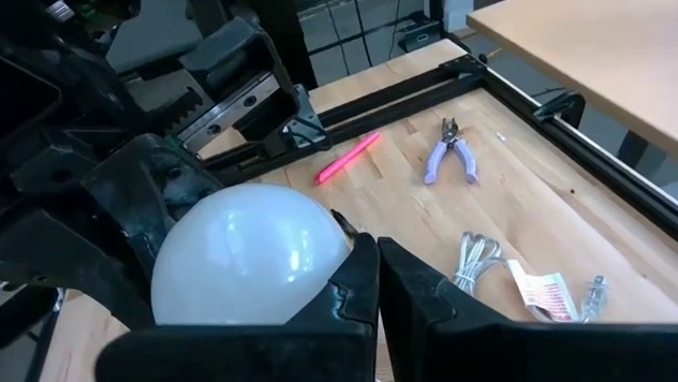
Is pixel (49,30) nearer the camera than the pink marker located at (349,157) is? Yes.
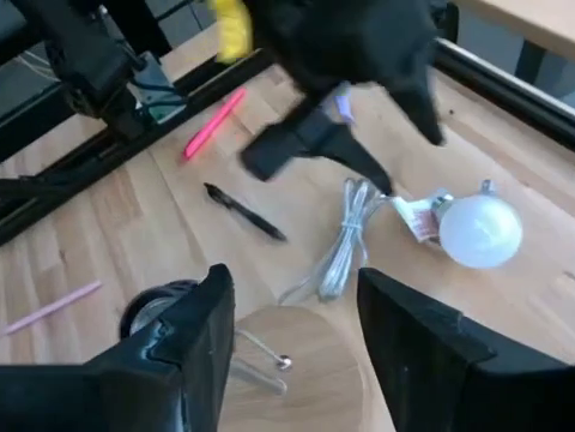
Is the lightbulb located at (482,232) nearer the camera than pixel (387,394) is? No.
